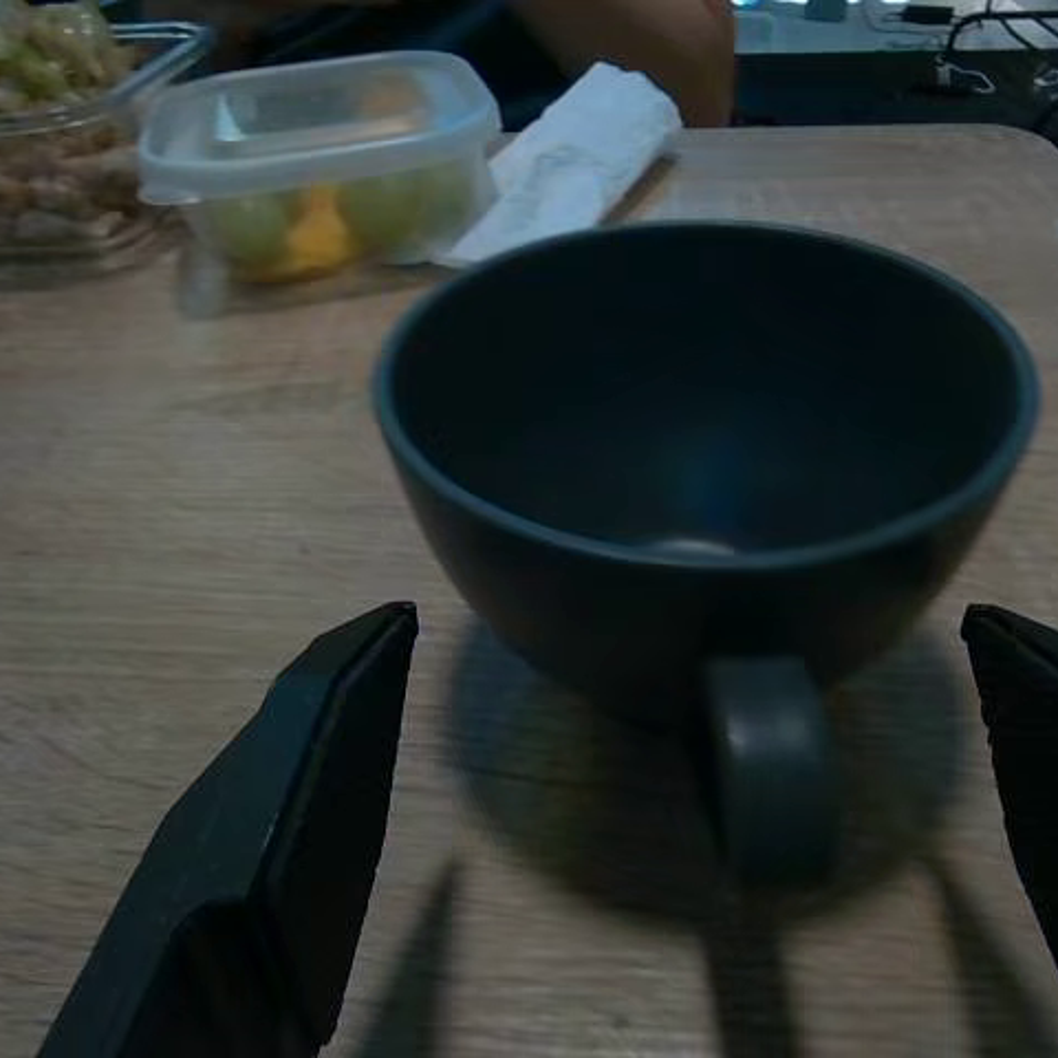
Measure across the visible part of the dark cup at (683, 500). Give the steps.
Physical span ≈ 8.8 cm
Endpoints: (382, 356), (921, 614)
Span in pixels = √((921 - 382)² + (614 - 356)²) = 598 px
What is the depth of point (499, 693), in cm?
17.5
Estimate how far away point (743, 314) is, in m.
0.17
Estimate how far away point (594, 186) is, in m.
0.33
